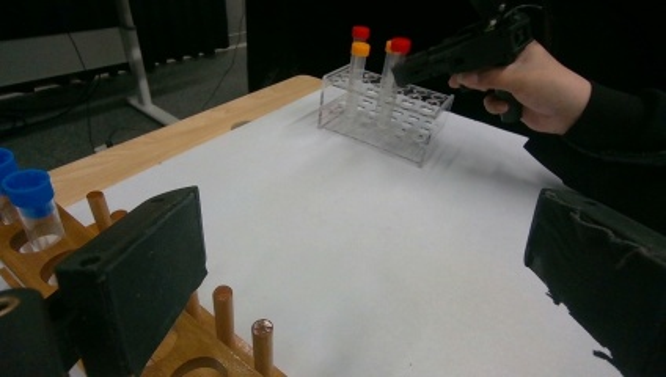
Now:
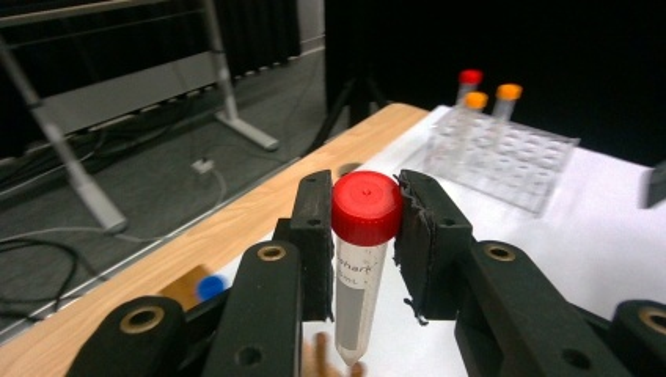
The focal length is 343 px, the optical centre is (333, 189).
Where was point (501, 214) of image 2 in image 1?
[388, 165]
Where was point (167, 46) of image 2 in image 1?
[68, 18]
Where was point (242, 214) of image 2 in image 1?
[114, 161]
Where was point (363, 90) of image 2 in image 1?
hidden
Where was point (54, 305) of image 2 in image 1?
out of view
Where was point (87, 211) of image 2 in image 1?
out of view
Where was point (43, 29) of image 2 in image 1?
out of view
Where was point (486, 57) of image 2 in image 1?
hidden
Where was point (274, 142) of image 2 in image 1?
hidden
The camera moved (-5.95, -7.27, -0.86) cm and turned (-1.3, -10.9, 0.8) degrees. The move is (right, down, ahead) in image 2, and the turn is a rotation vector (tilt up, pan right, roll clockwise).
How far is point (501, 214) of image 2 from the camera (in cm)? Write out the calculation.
Match in image 1: (388, 165)
Lens distortion: small
With the camera's turn undone = (388, 165) rotated by (1.3, 10.9, -0.8) degrees = (458, 154)
Disparity in y = 154 − 214 = -60 px
Pixels from centre = 154 − 189 = -35 px
Depth = (focal length × move down − pixels from centre × move ahead) ÷ disparity = (343 × (-7.27) − (-35) × (-0.86)) ÷ (-60) = (-2493.61 − 30.1) ÷ (-60) = -2523.71 ÷ (-60) = 42.1 cm
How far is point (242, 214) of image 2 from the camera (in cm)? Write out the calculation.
Match in image 1: (114, 161)
Lens distortion: small
With the camera's turn undone = (114, 161) rotated by (1.3, 10.9, -0.8) degrees = (196, 158)
Disparity in y = 158 − 214 = -56 px
Pixels from centre = 158 − 189 = -31 px
Depth = (focal length × move down − pixels from centre × move ahead) ÷ disparity = (343 × (-7.27) − (-31) × (-0.86)) ÷ (-56) = (-2493.61 − 26.66) ÷ (-56) = -2520.27 ÷ (-56) = 45.0 cm
